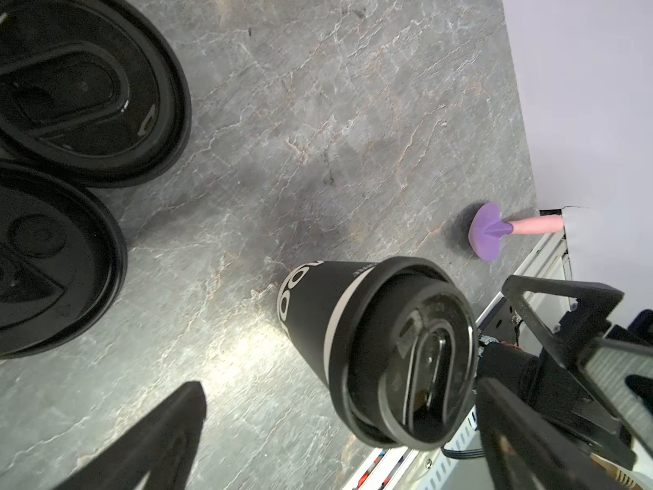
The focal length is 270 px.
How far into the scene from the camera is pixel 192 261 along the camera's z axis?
186 mm

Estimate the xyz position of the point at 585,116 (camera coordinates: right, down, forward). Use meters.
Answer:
(0.358, -0.166, 0.366)

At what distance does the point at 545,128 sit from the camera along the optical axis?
39.8 centimetres

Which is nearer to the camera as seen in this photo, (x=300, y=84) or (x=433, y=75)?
(x=300, y=84)

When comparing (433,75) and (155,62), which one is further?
(433,75)

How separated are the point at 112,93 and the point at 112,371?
0.473 feet

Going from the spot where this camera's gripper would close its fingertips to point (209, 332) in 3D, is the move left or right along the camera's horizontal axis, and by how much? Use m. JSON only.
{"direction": "left", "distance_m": 0.083}

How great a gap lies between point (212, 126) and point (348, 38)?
144 mm

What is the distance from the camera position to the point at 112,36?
0.130m

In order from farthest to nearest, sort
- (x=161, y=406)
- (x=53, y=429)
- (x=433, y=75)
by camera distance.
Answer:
1. (x=433, y=75)
2. (x=53, y=429)
3. (x=161, y=406)

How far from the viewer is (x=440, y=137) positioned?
0.307 meters

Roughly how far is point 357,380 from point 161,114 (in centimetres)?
15.3

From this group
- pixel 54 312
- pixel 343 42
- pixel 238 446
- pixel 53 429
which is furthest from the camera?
pixel 343 42

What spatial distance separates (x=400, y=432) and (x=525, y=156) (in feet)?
1.461

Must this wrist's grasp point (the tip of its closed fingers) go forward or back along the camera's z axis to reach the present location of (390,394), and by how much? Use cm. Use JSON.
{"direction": "forward", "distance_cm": 2.0}

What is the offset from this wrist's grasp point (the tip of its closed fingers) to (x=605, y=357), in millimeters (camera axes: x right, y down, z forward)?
(121, -3, 24)

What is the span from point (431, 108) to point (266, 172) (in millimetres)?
204

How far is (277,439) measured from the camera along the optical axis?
0.735ft

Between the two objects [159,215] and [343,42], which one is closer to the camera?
[159,215]

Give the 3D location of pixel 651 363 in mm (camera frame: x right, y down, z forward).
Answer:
(134, 46, 109)

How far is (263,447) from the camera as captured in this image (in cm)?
21.9

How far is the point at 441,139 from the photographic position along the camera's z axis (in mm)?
307

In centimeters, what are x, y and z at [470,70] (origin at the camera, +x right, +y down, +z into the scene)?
(17.7, -19.9, 32.9)

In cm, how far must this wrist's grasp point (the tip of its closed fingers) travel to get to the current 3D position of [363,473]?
24.6

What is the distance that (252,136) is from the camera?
0.202 m

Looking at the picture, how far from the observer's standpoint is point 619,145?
14.19 inches

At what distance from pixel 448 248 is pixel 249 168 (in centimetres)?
24.1
